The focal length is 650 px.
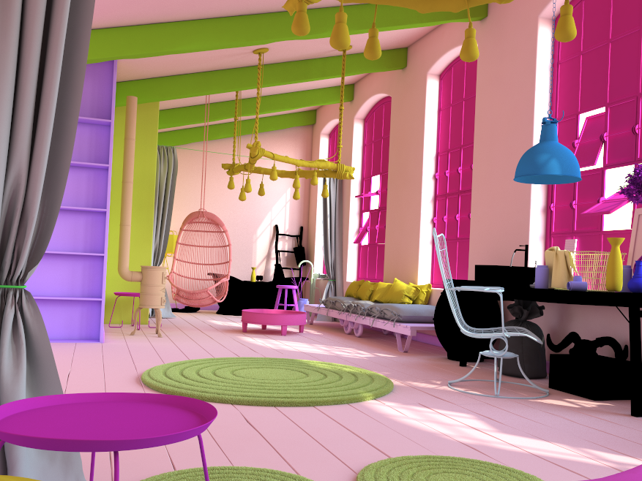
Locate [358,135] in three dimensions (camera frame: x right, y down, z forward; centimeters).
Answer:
(64, -181, 1126)

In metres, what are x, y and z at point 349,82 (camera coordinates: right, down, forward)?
(0.48, -2.68, 11.09)

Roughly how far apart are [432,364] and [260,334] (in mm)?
2804

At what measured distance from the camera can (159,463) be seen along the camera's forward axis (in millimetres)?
2760

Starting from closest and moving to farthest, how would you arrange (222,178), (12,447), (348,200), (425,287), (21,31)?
(12,447) → (21,31) → (425,287) → (348,200) → (222,178)

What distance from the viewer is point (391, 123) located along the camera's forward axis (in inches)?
385

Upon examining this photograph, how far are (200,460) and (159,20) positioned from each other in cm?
465

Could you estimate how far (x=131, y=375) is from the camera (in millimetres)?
4916

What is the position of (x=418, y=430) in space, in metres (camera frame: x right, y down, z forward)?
(0.54, 1.06, 3.59)

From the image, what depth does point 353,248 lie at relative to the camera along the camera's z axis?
1117cm

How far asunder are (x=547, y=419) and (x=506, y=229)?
123 inches

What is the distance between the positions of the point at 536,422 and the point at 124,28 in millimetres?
4954

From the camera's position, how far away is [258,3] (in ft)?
20.6

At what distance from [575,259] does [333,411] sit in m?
2.91

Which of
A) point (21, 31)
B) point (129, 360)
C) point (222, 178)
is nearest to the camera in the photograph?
point (21, 31)

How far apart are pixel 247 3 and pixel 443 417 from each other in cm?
428

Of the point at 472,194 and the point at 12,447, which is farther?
the point at 472,194

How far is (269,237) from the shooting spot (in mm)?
12997

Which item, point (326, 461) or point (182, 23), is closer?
point (326, 461)

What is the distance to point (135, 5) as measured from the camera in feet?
18.7

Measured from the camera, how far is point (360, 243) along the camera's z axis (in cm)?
1082

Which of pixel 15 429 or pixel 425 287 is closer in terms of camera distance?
pixel 15 429

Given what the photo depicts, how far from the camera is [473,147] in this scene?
7568 mm
